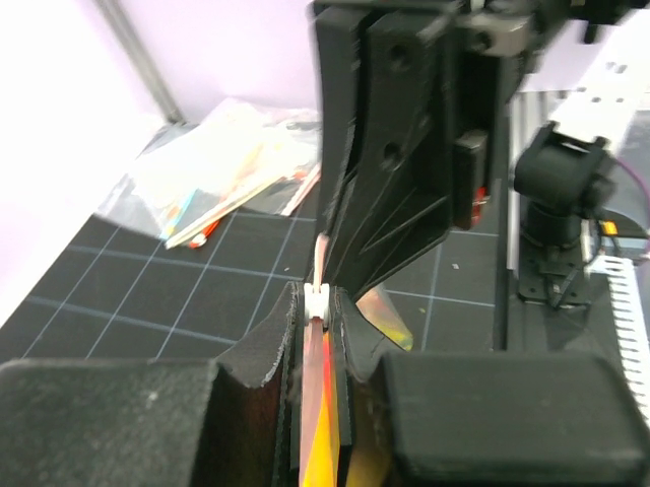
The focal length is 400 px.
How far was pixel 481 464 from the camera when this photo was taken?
0.03m

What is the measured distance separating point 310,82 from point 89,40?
16.35 inches

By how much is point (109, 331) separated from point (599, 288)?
2.035 feet

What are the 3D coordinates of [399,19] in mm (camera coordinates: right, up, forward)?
(23, 71, 123)

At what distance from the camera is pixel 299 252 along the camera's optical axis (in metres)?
0.57

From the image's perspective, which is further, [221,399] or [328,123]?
[328,123]

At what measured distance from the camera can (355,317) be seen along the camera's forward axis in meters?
0.11

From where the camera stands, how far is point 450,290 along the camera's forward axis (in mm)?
477

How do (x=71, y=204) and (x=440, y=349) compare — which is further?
(x=71, y=204)

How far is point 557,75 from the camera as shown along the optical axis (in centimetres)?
63.9

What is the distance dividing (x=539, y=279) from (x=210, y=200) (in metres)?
0.49

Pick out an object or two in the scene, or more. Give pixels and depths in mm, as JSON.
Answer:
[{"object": "pinkish-red zipper", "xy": [321, 259], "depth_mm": 161}]

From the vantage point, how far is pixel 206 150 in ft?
2.39

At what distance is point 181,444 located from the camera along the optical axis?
32 mm

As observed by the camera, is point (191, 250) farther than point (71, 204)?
No

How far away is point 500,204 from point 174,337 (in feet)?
1.55

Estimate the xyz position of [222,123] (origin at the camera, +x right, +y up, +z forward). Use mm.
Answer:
(-201, 239, 776)

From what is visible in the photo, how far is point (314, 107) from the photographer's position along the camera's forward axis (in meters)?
0.80
